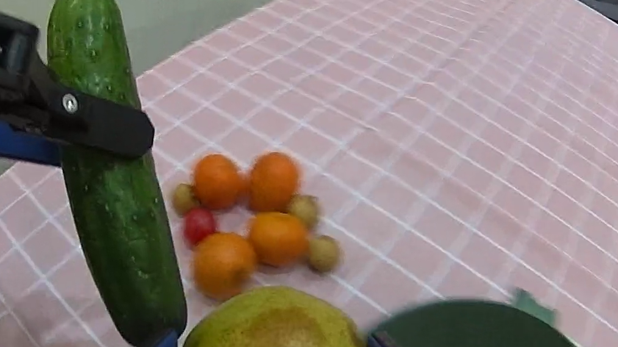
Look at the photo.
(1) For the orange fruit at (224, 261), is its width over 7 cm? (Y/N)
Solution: N
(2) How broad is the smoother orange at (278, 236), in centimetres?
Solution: approx. 4.1 cm
